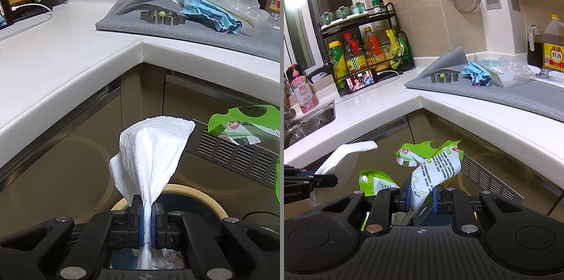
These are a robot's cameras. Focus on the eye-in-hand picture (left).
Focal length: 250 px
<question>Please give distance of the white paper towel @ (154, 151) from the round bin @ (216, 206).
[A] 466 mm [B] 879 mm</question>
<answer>[A] 466 mm</answer>
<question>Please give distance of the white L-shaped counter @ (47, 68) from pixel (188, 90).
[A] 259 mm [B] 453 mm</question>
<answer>[A] 259 mm</answer>
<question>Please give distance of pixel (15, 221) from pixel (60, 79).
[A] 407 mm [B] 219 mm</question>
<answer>[B] 219 mm</answer>
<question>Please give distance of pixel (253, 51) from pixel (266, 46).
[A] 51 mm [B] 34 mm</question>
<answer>[B] 34 mm</answer>
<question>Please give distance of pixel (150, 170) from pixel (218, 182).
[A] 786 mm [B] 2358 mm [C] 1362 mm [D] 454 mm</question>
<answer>[D] 454 mm</answer>
